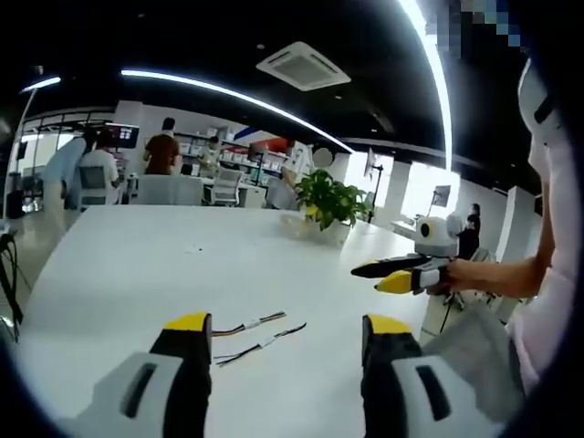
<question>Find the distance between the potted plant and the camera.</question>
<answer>Roughly 82.7 centimetres.</answer>
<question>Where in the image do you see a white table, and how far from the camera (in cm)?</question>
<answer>(137, 265), 35.3 centimetres</answer>
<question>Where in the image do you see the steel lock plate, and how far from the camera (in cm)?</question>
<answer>I don't see any steel lock plate in this image.</answer>
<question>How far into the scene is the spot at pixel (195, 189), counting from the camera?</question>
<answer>Close to 124.4 centimetres.</answer>
